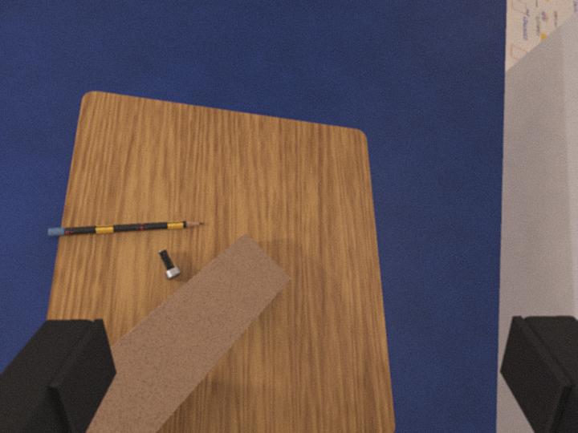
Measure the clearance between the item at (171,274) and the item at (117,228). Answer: 22 mm.
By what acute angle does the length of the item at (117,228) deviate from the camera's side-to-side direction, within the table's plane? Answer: 9 degrees.
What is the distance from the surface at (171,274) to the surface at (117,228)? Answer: 68 mm.
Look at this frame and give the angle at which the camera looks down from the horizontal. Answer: 64 degrees.
